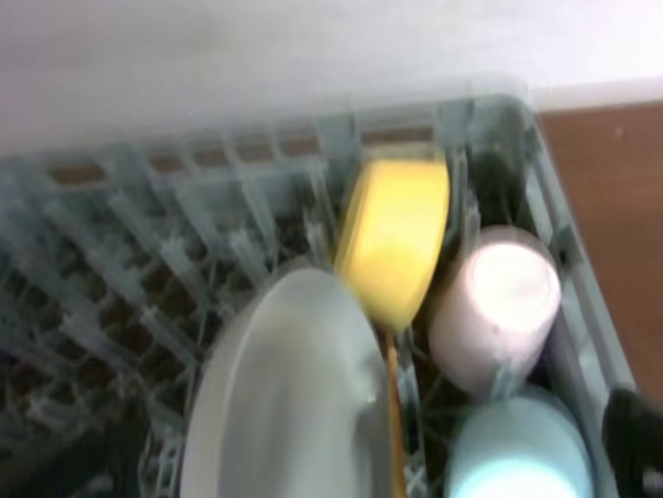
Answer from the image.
(1) How far away does the surface at [659, 219] sit from the point where this was shot?
Solution: Somewhere near 14.5 inches.
(2) Who's closer to the camera, the surface at [92, 258] or the surface at [563, 301]?
Solution: Looks like the surface at [563, 301].
(3) Okay, the surface at [193, 45] versus the surface at [406, 258]: which one's closer to the camera?
Solution: the surface at [406, 258]
